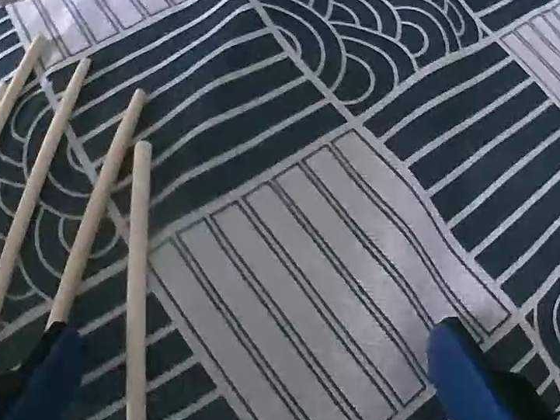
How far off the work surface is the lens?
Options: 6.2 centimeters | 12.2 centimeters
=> 12.2 centimeters
